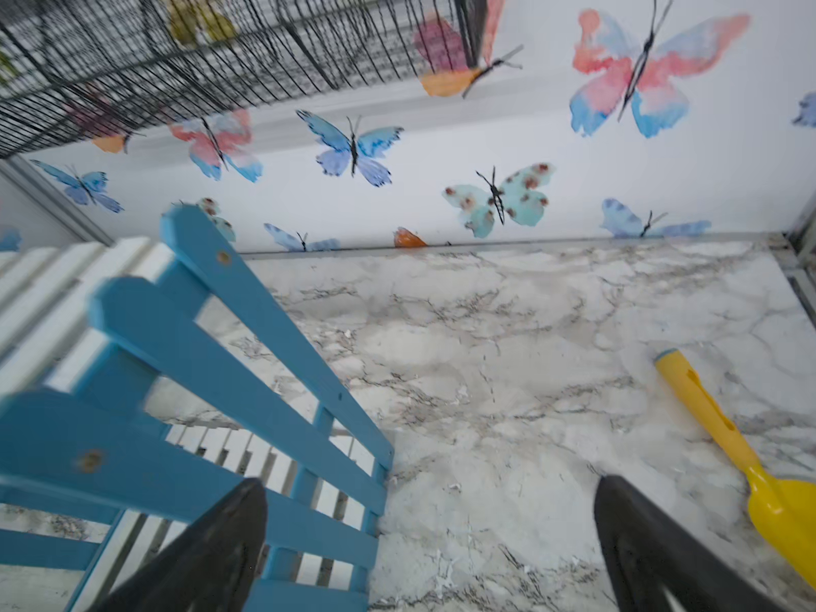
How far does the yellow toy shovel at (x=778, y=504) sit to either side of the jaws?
right: 0.271 m
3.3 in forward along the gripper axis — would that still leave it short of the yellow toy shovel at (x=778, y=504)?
yes
